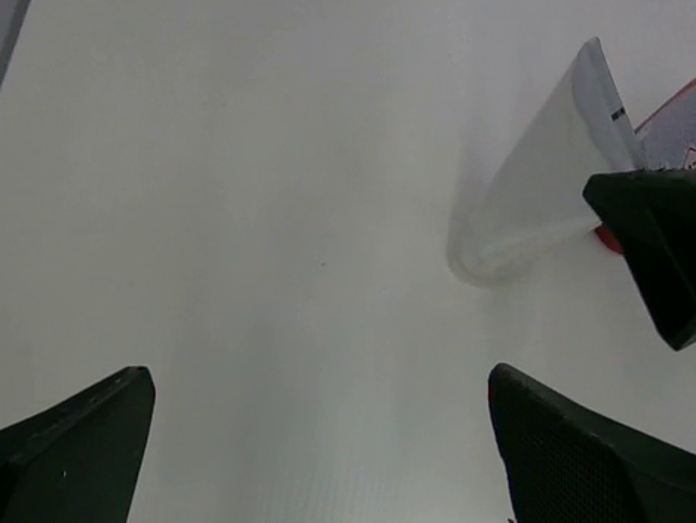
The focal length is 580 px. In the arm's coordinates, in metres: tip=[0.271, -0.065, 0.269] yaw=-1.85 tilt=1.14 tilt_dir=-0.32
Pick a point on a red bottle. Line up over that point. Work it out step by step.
Red bottle: at (695, 132)
Spot straight below the gripper: (291, 432)
Error right in the picture ≈ 0.230 m
Error up in the picture ≈ 0.164 m
Picture right, in the arm's axes = (cos(yaw), sin(yaw)) = (cos(-1.85), sin(-1.85)) = (-0.276, -0.961)
Picture up, in the arm's axes = (-sin(yaw), cos(yaw)) = (0.961, -0.276)
Move = error right * picture right + error up * picture up = 0.230 * (-0.276, -0.961) + 0.164 * (0.961, -0.276) = (0.094, -0.266) m
Goal = tip + move = (0.271, -0.065) + (0.094, -0.266) = (0.365, -0.331) m
Distance to move = sqrt(0.094^2 + (-0.266)^2) = 0.282 m
Lined up before moving (within 0.02 m)? 0.282 >= 0.02, so no
